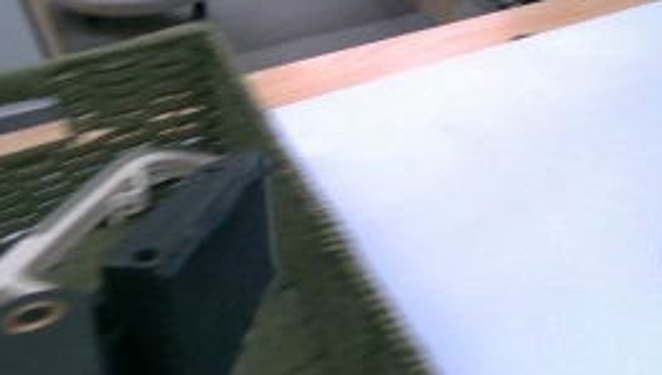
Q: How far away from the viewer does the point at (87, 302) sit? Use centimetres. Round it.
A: 7
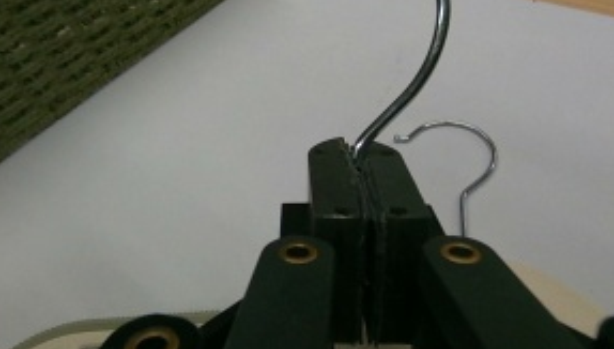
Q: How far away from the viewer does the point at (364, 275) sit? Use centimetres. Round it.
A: 9
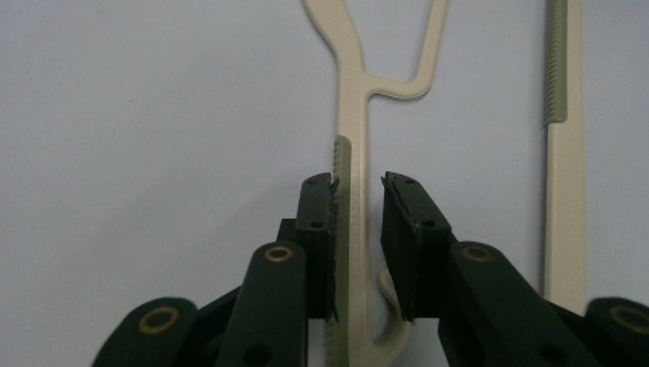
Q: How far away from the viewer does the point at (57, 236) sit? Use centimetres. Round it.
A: 11
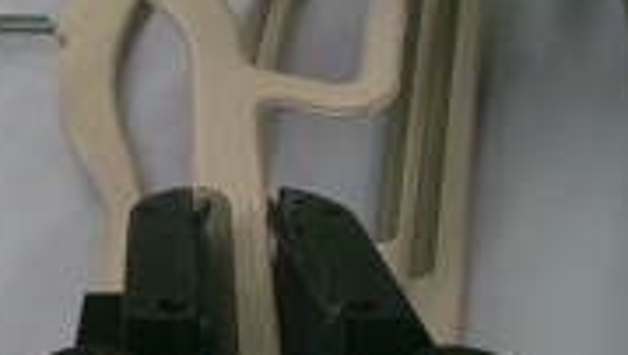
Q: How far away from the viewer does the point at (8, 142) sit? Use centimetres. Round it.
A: 23
